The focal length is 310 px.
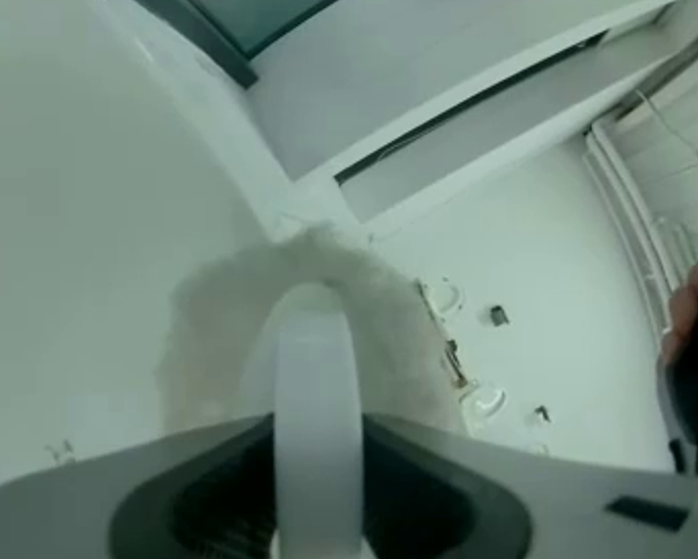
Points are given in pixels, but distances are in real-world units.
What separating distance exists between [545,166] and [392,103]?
2755 millimetres

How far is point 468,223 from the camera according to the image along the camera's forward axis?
270.7cm

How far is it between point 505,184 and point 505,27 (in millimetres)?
2422

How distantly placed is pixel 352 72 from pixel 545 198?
2.727 m

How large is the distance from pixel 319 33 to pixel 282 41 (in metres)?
0.094

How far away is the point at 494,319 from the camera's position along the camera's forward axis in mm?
2715

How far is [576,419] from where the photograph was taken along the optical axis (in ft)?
8.454

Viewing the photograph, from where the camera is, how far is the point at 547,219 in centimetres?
259.1

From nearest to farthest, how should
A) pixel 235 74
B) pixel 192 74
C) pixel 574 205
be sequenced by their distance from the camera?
pixel 192 74, pixel 235 74, pixel 574 205

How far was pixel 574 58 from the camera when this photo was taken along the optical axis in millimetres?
1161

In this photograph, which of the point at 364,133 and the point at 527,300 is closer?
the point at 364,133

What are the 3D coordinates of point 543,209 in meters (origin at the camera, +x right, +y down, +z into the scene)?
(1.824, -0.635, 2.591)

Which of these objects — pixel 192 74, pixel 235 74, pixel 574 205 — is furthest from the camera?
pixel 574 205

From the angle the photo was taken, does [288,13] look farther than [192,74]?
Yes

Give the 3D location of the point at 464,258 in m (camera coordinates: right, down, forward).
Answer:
(1.057, -0.190, 2.739)

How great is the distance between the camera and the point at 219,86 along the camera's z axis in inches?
20.50

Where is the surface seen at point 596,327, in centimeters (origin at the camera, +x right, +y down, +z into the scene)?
(238.0, 47.8, 253.9)

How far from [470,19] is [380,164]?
90.1 cm

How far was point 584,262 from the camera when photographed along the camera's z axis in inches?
100.22

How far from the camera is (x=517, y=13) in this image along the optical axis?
49.2 centimetres

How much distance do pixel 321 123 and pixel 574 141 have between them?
3.109 m

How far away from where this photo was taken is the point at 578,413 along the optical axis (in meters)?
2.574

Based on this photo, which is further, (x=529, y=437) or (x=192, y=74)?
(x=529, y=437)
